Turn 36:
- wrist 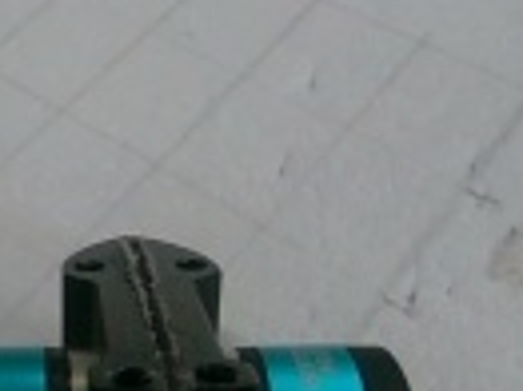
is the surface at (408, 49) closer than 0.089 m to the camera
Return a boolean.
false
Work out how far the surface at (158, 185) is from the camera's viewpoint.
0.137 m
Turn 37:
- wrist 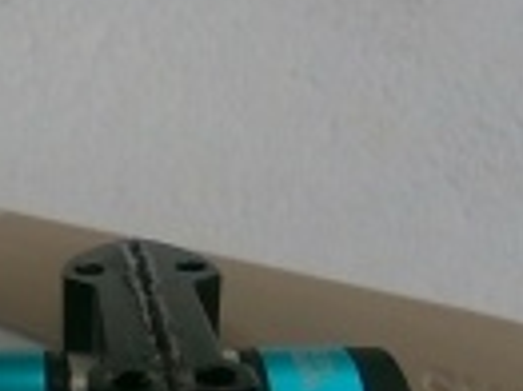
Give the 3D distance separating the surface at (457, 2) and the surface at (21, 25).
0.089 m
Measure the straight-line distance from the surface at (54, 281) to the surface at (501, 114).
0.099 m
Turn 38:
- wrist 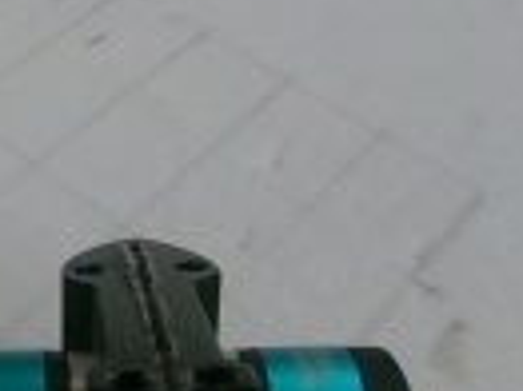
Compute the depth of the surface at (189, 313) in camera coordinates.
0.083 m
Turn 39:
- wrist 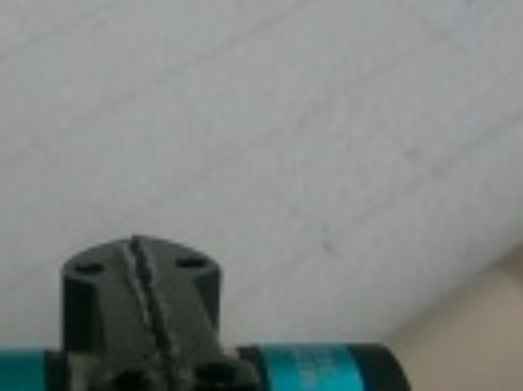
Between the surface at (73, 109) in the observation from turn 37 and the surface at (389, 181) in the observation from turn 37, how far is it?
0.058 m
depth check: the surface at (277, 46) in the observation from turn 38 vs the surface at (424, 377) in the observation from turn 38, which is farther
the surface at (277, 46) in the observation from turn 38
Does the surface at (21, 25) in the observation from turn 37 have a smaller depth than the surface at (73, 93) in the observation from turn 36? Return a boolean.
false
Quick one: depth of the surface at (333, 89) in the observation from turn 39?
0.155 m
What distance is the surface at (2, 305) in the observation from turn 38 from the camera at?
0.126 m
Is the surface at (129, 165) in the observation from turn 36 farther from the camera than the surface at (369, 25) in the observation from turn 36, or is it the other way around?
the surface at (369, 25) in the observation from turn 36
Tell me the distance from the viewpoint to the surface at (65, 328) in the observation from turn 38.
0.092 m
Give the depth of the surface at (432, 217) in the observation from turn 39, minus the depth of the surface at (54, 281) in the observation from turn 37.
0.034 m
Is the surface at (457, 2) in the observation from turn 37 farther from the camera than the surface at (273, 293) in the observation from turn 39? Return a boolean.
true
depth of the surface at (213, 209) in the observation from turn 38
0.148 m
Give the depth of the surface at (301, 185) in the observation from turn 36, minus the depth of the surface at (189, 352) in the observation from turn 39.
0.063 m
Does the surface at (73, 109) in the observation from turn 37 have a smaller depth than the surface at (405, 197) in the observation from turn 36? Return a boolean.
false
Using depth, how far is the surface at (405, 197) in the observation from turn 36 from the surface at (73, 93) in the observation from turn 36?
0.056 m
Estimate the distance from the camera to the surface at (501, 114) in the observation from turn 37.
0.175 m
